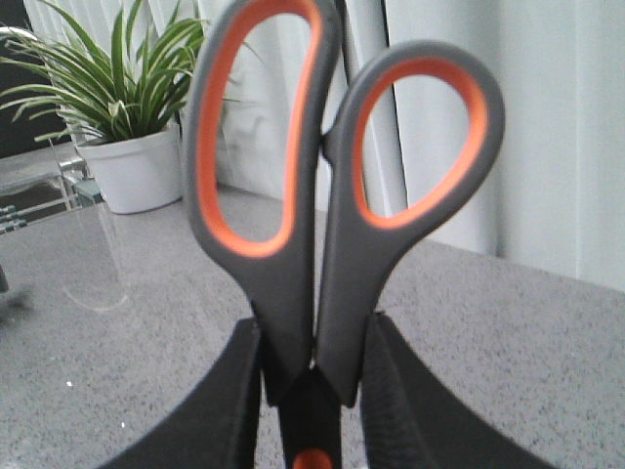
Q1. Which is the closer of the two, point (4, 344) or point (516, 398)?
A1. point (516, 398)

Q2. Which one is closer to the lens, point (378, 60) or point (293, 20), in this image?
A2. point (378, 60)

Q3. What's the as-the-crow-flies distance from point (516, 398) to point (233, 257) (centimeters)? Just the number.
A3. 27.4

